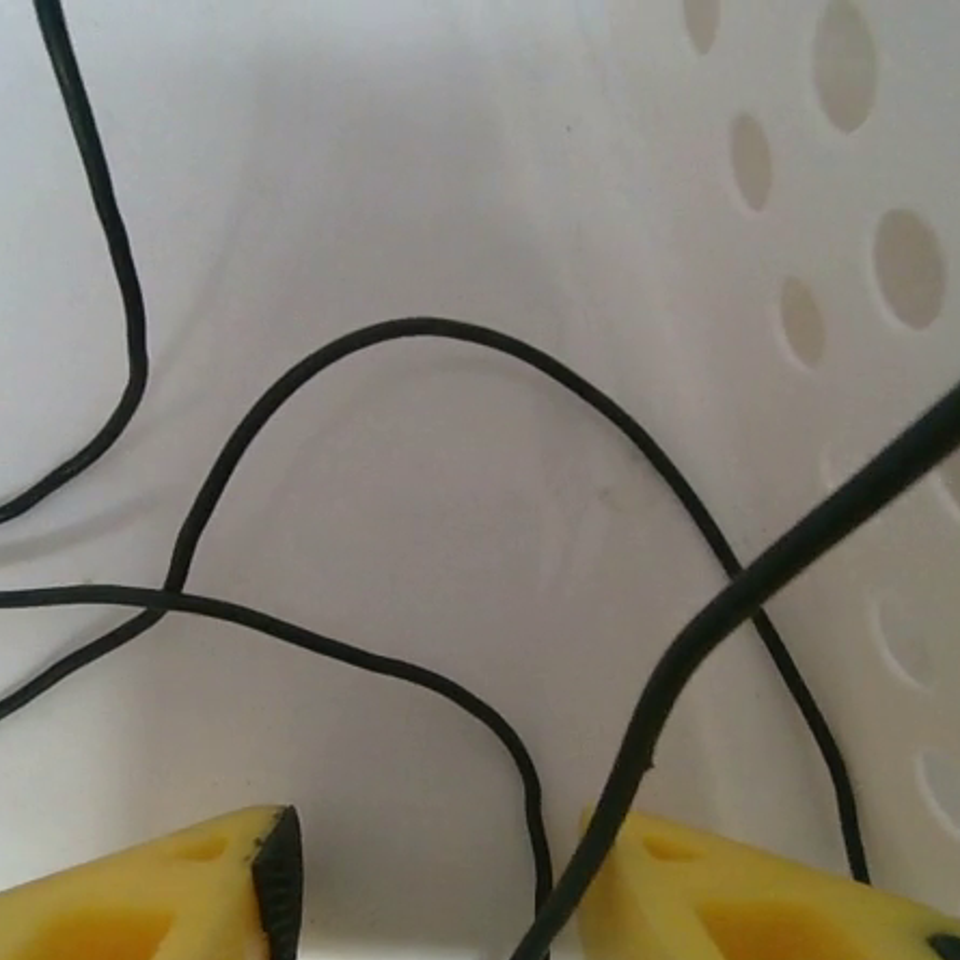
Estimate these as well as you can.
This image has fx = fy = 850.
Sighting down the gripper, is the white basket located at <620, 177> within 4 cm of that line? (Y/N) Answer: N
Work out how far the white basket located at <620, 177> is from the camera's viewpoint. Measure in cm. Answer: 9.7
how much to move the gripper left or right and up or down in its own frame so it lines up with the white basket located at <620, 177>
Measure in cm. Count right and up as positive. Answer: 2.1, 6.6
